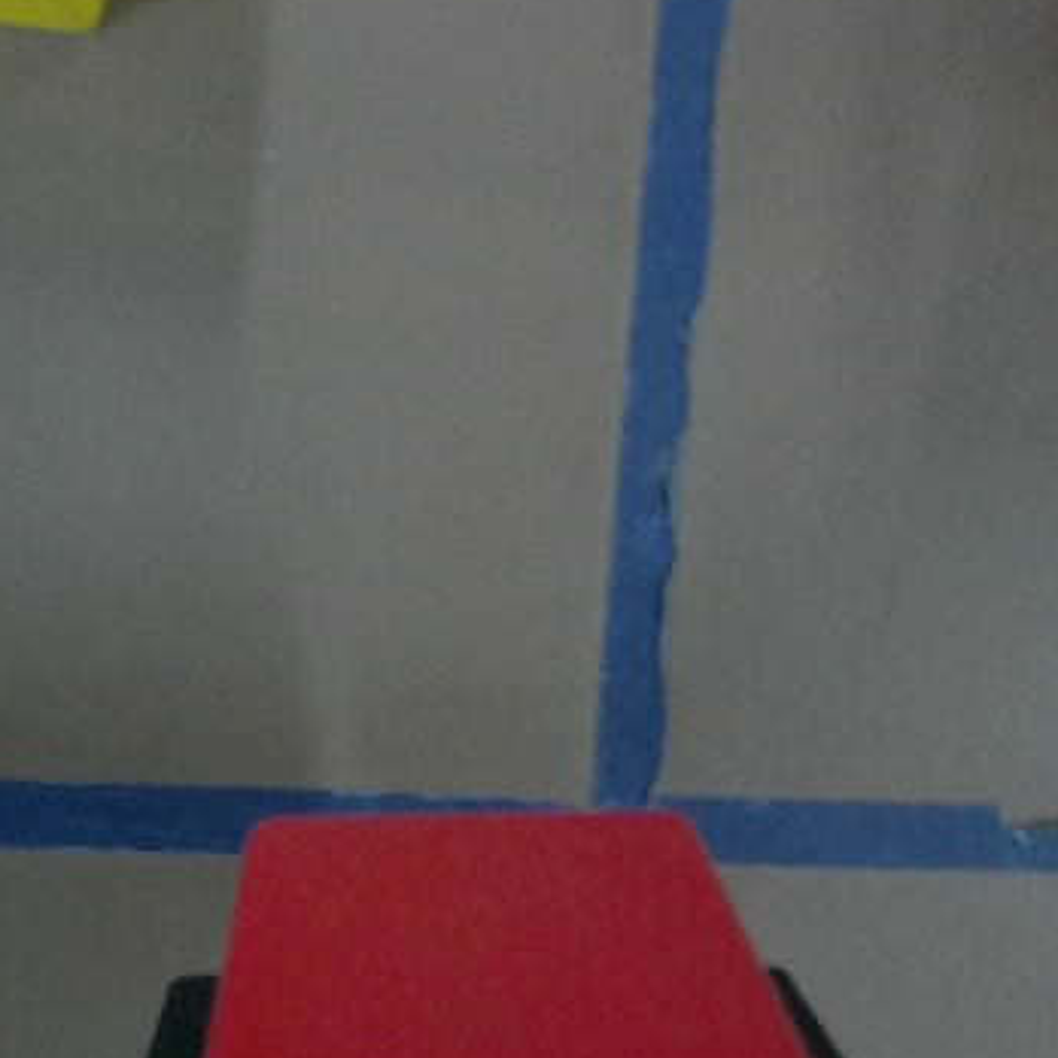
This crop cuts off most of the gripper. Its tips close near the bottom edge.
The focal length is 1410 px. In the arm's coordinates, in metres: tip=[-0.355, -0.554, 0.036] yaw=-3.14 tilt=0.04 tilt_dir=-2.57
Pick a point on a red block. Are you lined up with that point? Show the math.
Red block: at (500, 1047)
Spot straight below the gripper: (441, 916)
Gap right in the picture ≈ -0.002 m
Gap up in the picture ≈ 0.020 m, after correcting for the viewing angle (in raw pixels, the point is below the landing spot)
Picture right, in the arm's axes = (cos(yaw), sin(yaw)) = (cos(-3.14), sin(-3.14)) = (-1.000, -0.002)
Picture up, in the arm's axes = (-sin(yaw), cos(yaw)) = (0.002, -1.000)
Move = gap right × picture right + gap up × picture up = -0.002 × (-1.000, -0.002) + 0.020 × (0.002, -1.000) = (0.002, -0.020) m
Target = tip + move = (-0.355, -0.554) + (0.002, -0.020) = (-0.353, -0.574) m
Length of the move = √(0.002² + (-0.020)²) = 0.02010 m
Lined up (within 0.02 m)? 0.02010 ≥ 0.02, so no
